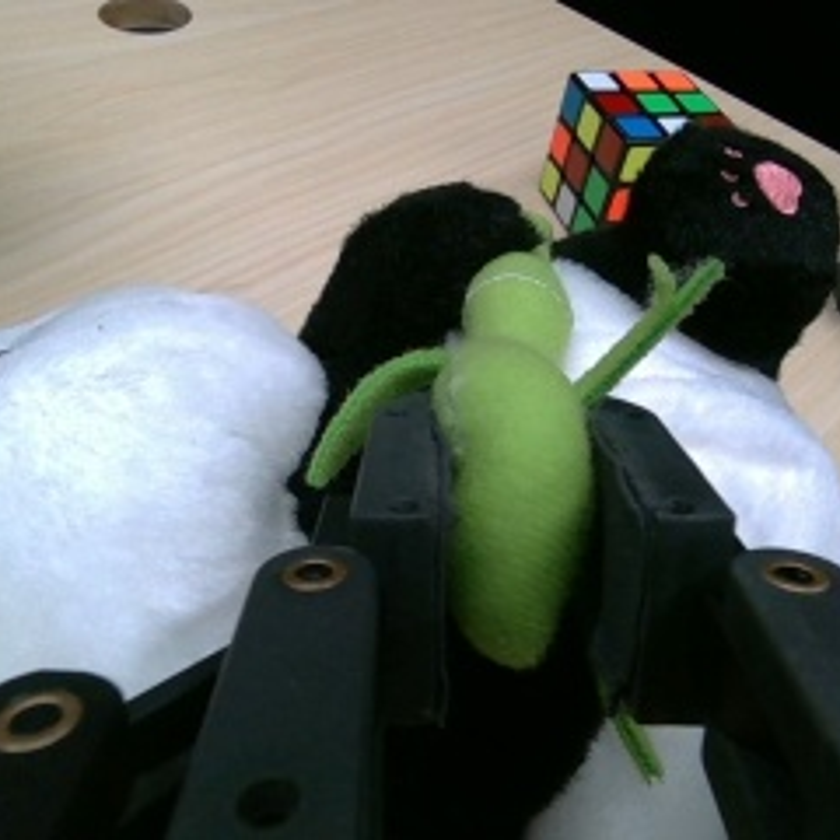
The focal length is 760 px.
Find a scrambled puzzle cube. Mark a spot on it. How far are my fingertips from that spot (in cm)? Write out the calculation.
Where the fingertips would meet: at (509, 470), depth ≈ 11.4 cm
Scrambled puzzle cube: at (628, 106), depth ≈ 30.7 cm
Ahead = object depth - fingertip depth = 30.7 - 11.4 = 19.3 cm
Right of the fingertips ≈ 6.5 cm
Down from the fingertips ≈ -13.5 cm
Straight-line distance = sqrt(ahead^2 + right^2 + down^2) = sqrt(19.3^2 + 6.5^2 + (-13.5)^2) = 24.4 cm
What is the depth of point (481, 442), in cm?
9.3
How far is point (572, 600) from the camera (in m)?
0.092
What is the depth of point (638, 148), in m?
0.293
